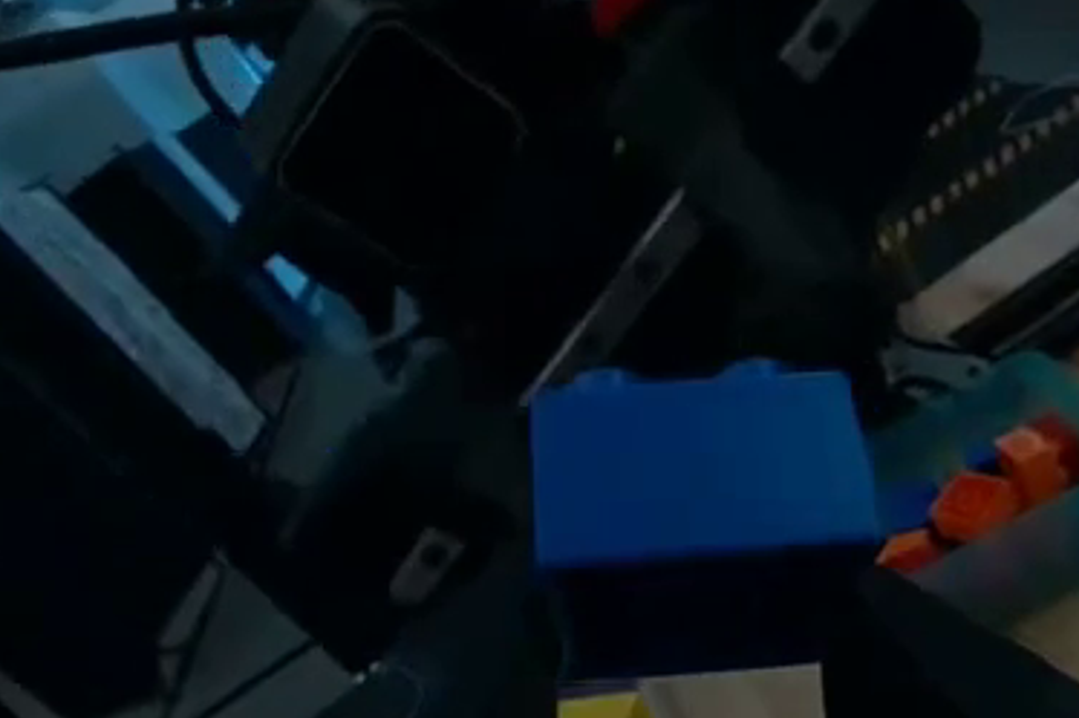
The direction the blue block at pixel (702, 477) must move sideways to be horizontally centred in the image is left.
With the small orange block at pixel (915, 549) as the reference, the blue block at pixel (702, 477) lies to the left in the picture.
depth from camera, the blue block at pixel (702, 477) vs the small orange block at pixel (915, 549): closer
